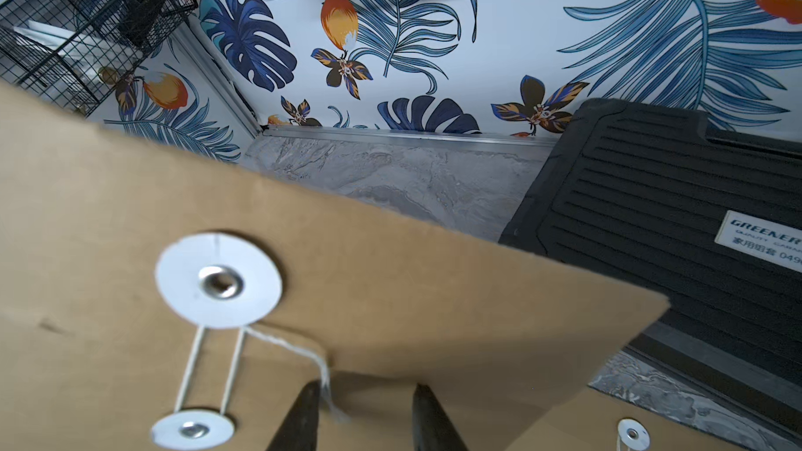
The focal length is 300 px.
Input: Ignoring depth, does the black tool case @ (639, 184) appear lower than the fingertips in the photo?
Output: No.
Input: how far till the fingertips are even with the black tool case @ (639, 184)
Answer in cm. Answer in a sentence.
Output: The approach-axis offset between the TCP and the black tool case is 26.3 cm.
